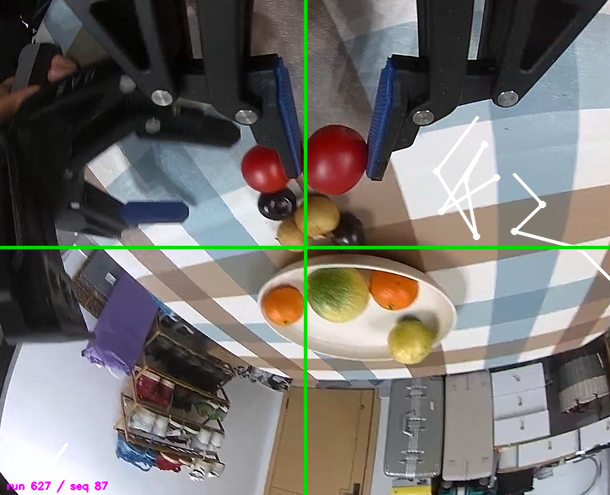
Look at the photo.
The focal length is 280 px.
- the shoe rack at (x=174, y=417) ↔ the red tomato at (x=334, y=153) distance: 186.5 cm.
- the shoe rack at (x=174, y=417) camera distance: 137.7 cm.
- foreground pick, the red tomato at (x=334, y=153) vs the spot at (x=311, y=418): The red tomato at (x=334, y=153).
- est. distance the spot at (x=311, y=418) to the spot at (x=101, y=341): 193.4 cm.
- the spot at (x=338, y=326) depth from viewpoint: 35.9 cm.
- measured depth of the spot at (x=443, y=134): 15.7 cm.
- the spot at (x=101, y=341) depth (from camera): 117.2 cm.
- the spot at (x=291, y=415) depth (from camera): 240.8 cm.
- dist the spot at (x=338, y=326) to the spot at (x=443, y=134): 27.3 cm.
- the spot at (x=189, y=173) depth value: 22.7 cm.
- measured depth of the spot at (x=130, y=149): 21.9 cm.
